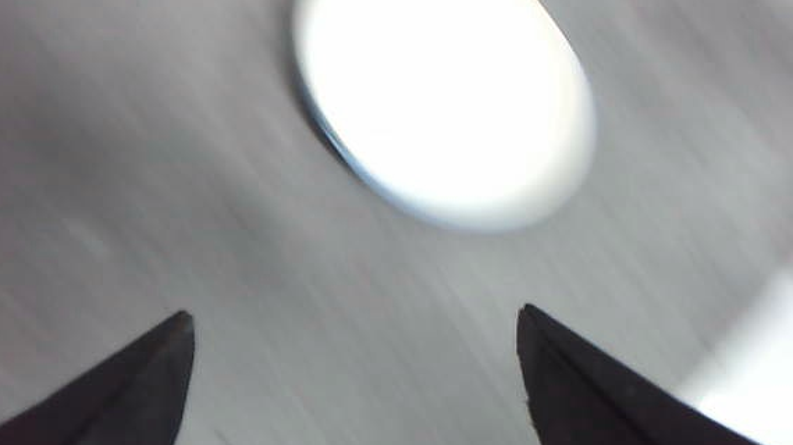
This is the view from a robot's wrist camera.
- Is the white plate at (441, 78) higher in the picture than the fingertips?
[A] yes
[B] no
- A
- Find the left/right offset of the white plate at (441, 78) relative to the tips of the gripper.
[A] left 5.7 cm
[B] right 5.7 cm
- B
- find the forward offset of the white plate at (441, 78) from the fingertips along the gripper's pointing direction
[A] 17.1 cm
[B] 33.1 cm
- B
